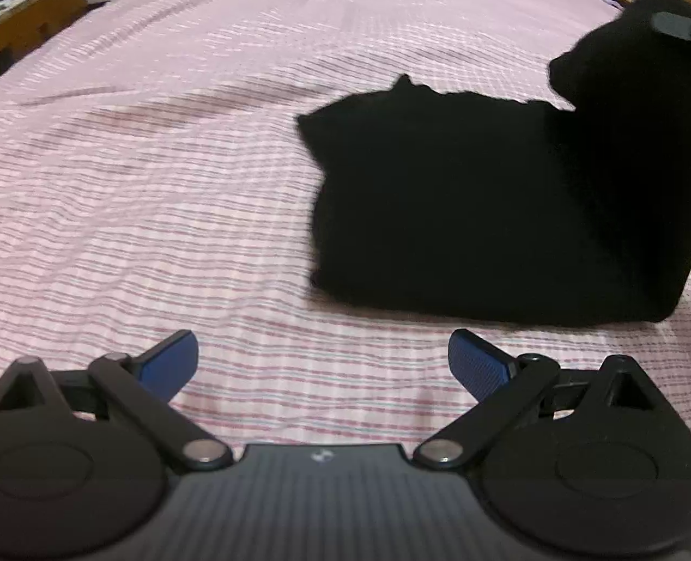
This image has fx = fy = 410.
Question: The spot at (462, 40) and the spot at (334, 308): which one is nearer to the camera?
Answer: the spot at (334, 308)

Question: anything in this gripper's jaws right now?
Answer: No, the jaws are open and empty.

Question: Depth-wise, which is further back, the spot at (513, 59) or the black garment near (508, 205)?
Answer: the spot at (513, 59)

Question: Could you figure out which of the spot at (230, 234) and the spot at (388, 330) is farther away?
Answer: the spot at (230, 234)

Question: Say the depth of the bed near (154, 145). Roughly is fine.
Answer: roughly 30 centimeters

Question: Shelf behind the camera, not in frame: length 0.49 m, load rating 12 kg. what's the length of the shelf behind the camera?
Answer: The shelf is 0.49 m long.

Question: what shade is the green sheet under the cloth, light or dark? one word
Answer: Pink

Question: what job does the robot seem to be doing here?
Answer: It looks like it's folding or arranging a black garment on a bed.

